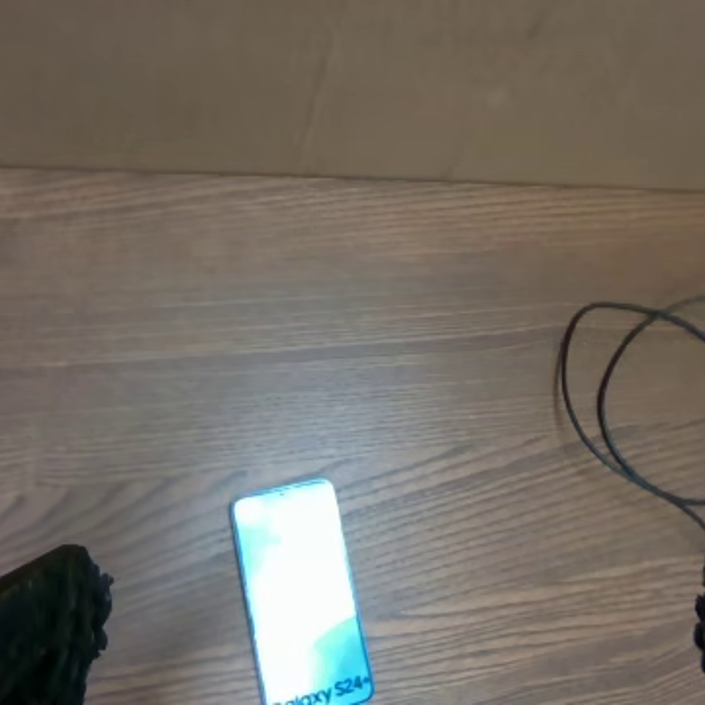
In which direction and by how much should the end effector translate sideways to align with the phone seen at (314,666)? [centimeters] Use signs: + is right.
-7

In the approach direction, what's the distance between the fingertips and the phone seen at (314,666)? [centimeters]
23

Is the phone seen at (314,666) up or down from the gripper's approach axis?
down

